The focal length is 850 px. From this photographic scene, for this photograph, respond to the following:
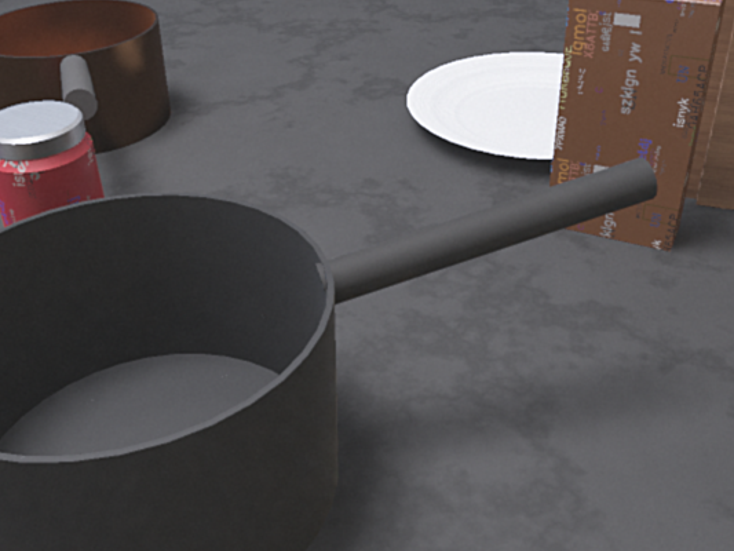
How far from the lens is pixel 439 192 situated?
70.0cm

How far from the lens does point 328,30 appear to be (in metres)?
1.041

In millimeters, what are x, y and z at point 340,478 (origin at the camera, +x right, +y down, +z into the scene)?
(-14, 106, 449)

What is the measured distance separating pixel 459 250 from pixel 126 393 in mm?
222

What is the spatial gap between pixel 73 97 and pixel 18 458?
0.332 metres

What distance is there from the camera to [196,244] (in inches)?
19.08

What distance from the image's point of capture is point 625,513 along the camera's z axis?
42.6 cm

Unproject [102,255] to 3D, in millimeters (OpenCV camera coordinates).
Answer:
(-150, -11, 482)

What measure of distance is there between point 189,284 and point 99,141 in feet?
1.071

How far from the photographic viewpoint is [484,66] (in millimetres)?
885

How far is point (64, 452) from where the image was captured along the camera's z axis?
18.25 inches

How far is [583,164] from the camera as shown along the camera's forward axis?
2.006 feet

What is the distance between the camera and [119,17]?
33.70 inches

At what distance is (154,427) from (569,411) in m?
0.234

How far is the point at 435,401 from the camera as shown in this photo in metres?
0.495

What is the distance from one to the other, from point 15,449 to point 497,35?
753mm

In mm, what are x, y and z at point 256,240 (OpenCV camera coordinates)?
(-60, -19, 466)

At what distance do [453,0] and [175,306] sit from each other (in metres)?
0.766
